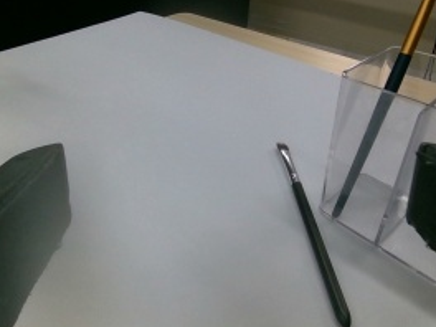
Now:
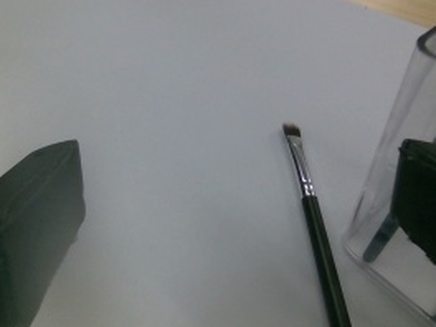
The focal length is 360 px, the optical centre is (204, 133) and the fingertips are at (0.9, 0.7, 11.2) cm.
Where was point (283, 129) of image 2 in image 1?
[277, 147]
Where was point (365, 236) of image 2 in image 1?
[331, 203]
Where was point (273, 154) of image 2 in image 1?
[270, 161]
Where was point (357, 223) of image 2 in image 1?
[325, 196]
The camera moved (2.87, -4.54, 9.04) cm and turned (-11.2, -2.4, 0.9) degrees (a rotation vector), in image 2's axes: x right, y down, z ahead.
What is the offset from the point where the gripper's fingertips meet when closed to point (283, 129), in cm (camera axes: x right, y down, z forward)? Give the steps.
Match in image 1: (277, 147)
Lens distortion: small
Corrected for the turn = (277, 147) rotated by (11.2, 2.4, -0.9) degrees = (294, 75)
Shift in y = 75 - 129 = -54 px
Pixels from centre = 75 - 133 = -58 px
Depth = (focal length · move down - pixels from centre · move ahead) / shift = (360 · (-4.54) - (-58) · 9.04) / (-54) = (-1634.4 - (-524.32)) / (-54) = -1110.08 / (-54) = 20.6 cm
Right of the camera = (x - centre x) · depth / focal length = (283 - 204) · 20.6 / 360 = 4.5 cm
Down from the camera = (y - centre y) · depth / focal length = (129 - 133) · 20.6 / 360 = -0.2 cm
Offset = (right, down, depth) - fingertips = (4.5, -0.2, 20.6) - (0.9, 0.7, 11.2) = (3.6, -0.9, 9.4) cm
Between the fingers? no
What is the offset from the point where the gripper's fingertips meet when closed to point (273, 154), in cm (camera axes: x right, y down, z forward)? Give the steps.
Match in image 1: (270, 161)
Lens distortion: small
Corrected for the turn = (270, 161) rotated by (11.2, 2.4, -0.9) degrees = (286, 89)
Shift in y = 89 - 154 = -65 px
Pixels from centre = 89 - 133 = -44 px
Depth = (focal length · move down - pixels from centre · move ahead) / shift = (360 · (-4.54) - (-44) · 9.04) / (-65) = (-1634.4 - (-397.76)) / (-65) = -1236.64 / (-65) = 19.0 cm
Right of the camera = (x - centre x) · depth / focal length = (273 - 204) · 19.0 / 360 = 3.6 cm
Down from the camera = (y - centre y) · depth / focal length = (154 - 133) · 19.0 / 360 = 1.1 cm
Offset = (right, down, depth) - fingertips = (3.6, 1.1, 19.0) - (0.9, 0.7, 11.2) = (2.7, 0.4, 7.8) cm
Between the fingers? no
